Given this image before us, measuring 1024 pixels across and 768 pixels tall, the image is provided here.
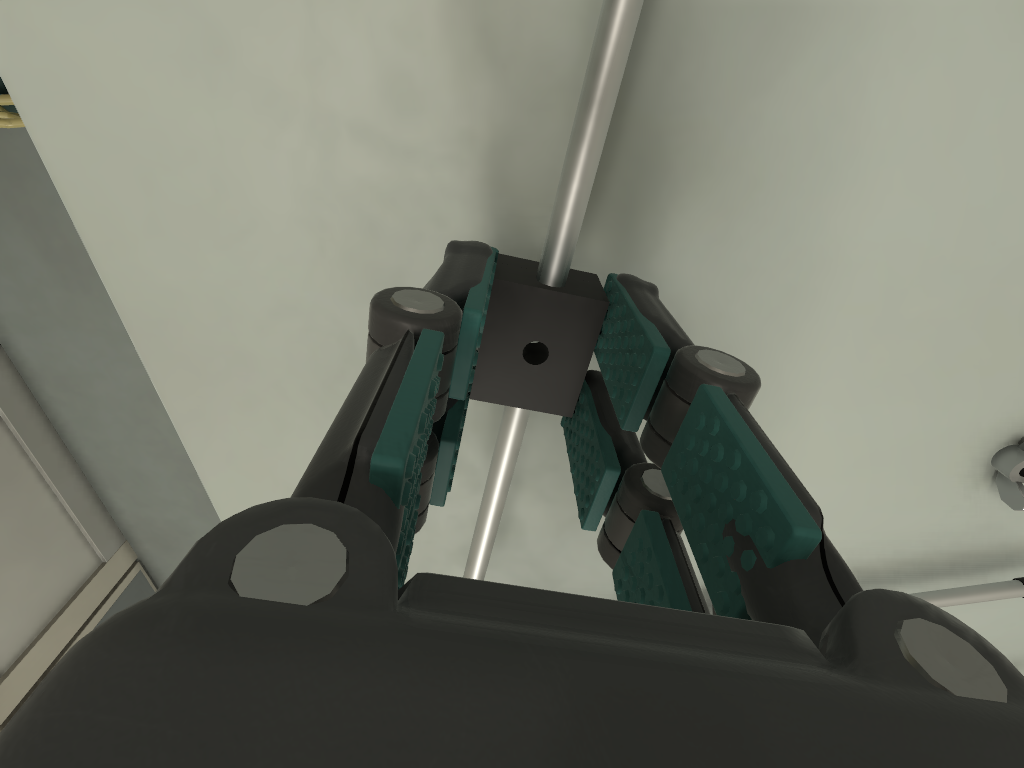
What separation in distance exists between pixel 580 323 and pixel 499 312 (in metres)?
0.021

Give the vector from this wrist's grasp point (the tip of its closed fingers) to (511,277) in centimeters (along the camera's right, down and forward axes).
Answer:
(-0.6, -2.4, -0.2)

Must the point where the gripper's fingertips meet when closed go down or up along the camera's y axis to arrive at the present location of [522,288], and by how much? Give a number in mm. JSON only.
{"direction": "up", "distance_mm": 21}

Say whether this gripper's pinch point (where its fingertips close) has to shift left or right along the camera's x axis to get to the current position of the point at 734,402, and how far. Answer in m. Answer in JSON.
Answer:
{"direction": "right", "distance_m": 0.031}

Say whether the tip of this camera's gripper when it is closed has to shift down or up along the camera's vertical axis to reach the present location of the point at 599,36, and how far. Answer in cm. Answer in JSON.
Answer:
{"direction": "up", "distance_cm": 6.9}

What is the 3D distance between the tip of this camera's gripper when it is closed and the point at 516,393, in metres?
0.013

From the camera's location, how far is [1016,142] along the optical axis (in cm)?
16.6

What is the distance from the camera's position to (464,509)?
0.249 metres

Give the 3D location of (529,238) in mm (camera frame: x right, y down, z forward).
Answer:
(6, -53, 182)

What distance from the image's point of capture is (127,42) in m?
0.153

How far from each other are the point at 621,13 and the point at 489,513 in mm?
139

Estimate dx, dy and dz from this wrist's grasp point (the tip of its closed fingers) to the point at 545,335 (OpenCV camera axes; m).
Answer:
(0.003, -0.010, 0.002)

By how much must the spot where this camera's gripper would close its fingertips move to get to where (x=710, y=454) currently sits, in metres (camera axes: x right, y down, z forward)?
(0.025, 0.014, -0.053)

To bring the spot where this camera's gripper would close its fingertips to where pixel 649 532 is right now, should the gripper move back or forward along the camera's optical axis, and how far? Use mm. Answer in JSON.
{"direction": "back", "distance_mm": 34}

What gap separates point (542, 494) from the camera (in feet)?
0.802

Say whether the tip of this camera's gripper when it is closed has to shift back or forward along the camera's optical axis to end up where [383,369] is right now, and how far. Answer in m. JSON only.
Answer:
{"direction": "back", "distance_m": 0.057}

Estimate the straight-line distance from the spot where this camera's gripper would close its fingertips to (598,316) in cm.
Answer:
2.2

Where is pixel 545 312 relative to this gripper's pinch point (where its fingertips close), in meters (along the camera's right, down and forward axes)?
(0.003, -0.015, -0.001)

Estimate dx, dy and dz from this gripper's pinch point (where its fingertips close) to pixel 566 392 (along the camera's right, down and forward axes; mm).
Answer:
(10, 5, 11)

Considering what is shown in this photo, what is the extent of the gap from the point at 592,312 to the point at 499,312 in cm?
2.4
